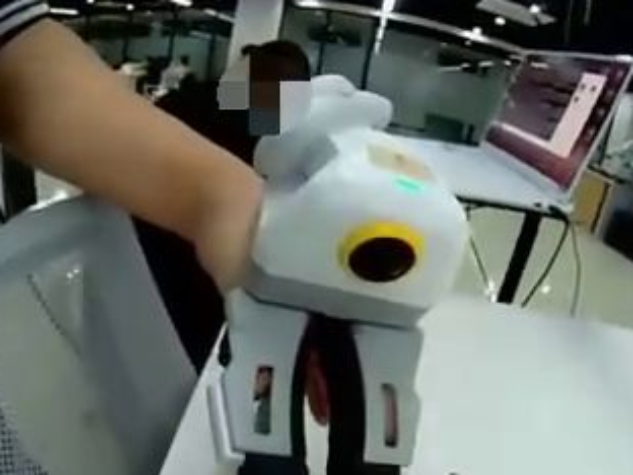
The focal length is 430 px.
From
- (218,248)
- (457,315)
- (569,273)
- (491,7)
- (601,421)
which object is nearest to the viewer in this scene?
(218,248)

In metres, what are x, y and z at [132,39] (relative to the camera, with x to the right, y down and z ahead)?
(-2.408, -2.779, 5.016)

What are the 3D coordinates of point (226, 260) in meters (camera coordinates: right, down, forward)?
(-0.041, 0.010, 0.196)

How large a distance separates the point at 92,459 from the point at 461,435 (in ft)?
0.93

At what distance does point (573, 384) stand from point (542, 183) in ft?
1.01

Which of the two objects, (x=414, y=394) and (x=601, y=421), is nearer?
(x=414, y=394)

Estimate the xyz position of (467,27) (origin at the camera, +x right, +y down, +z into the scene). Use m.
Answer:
(1.860, -2.789, 4.848)

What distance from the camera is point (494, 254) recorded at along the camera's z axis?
2.90 meters

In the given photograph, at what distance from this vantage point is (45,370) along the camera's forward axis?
0.21 meters

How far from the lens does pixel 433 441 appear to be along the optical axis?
0.30 metres

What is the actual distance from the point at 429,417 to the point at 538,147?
1.627ft

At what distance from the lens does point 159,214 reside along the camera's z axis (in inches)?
9.17

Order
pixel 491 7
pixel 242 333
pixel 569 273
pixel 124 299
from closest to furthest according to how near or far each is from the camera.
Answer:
pixel 242 333 → pixel 124 299 → pixel 569 273 → pixel 491 7

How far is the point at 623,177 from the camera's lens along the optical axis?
412.1cm

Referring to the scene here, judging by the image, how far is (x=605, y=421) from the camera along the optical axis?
0.34m

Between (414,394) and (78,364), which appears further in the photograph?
(78,364)

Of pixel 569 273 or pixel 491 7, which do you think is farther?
pixel 491 7

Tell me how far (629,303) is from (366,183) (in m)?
3.65

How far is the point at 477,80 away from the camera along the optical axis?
16.075ft

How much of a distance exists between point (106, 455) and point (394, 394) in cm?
19.9

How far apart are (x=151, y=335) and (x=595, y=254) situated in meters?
4.54

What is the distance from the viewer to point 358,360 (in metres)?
0.16

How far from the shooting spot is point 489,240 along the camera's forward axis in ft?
10.38
